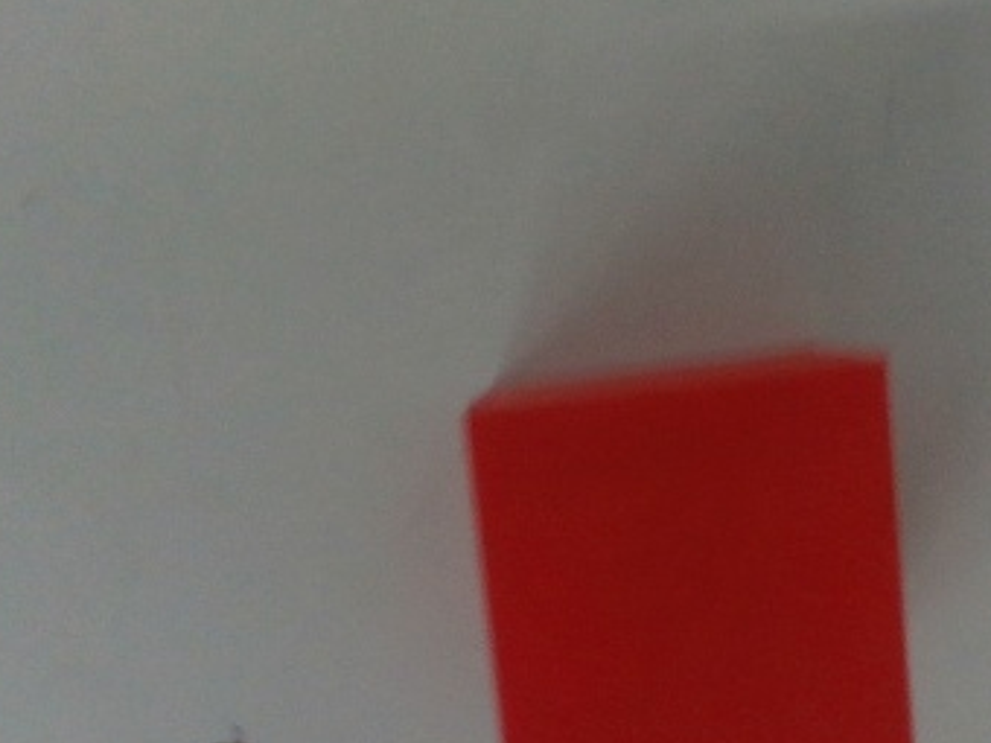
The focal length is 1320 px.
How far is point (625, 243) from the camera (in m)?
0.199
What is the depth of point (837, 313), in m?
0.203
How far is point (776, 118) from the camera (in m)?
0.198
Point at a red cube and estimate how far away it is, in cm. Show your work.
Position in the image: (689, 587)
Edges: (485, 609), (903, 566)
Size in pixels = sqrt((903 - 485)**2 + (609 - 566)**2) = 420 px
Real size ~ 5.0 cm
Distance = focal length * real size / size in pixels = 1320 * 5.0 / 420 = 15.7 cm
